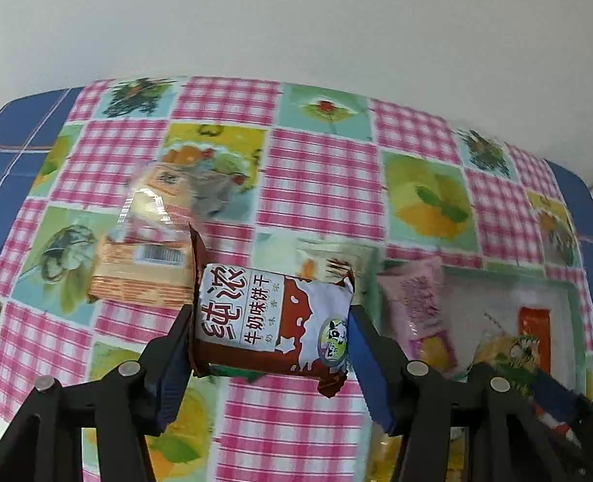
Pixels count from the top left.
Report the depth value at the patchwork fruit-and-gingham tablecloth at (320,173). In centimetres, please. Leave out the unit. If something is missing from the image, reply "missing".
30.1

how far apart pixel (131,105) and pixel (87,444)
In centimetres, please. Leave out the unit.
38.1

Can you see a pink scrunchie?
no

